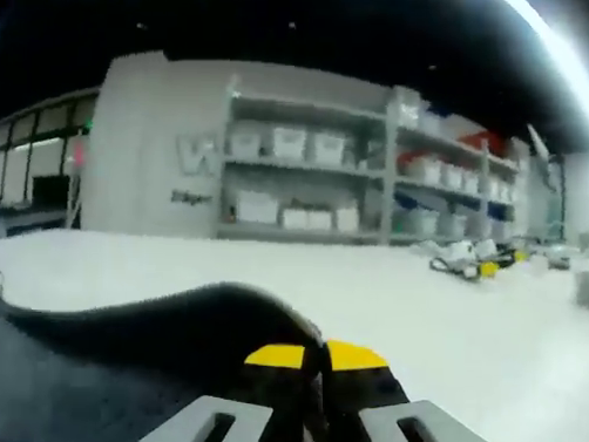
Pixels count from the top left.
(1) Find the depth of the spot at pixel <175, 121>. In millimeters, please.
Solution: 2318 mm.
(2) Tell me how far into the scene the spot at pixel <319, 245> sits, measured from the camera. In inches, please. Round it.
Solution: 36 in.
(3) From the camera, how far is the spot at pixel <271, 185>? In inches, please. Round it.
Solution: 101 in.
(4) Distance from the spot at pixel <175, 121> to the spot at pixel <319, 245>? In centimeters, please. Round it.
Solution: 229 cm.
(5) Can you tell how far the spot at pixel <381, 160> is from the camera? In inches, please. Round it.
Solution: 107 in.
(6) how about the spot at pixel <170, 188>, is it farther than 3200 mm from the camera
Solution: No.
